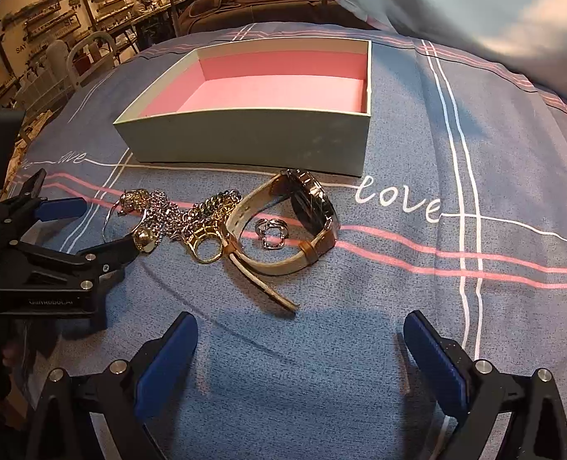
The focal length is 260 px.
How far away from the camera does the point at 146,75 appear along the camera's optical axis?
330mm

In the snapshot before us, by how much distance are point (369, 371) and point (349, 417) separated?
0.080 feet

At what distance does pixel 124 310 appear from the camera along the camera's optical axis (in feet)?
0.433

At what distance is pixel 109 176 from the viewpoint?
0.686ft

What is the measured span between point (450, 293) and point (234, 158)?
0.547 feet

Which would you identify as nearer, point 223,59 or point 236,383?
point 236,383

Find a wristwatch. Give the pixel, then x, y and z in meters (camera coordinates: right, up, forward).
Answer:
(299,220), at (0.009, 0.006, 0.152)

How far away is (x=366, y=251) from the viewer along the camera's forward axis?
136mm

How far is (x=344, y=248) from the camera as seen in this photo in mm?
138

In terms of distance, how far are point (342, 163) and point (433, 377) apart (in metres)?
0.129

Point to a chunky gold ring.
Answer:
[205,241]

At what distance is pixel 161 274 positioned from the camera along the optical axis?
145 millimetres

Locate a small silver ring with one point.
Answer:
(272, 234)

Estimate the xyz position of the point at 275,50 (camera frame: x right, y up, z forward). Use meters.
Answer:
(-0.011, 0.191, 0.222)

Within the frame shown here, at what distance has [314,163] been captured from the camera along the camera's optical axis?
161 millimetres

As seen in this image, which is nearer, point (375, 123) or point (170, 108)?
point (375, 123)

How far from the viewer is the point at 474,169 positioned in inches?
6.45

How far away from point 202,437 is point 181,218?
0.135 m

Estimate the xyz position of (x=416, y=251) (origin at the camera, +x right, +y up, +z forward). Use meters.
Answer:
(0.079, -0.012, 0.136)

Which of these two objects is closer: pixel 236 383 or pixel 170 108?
pixel 236 383
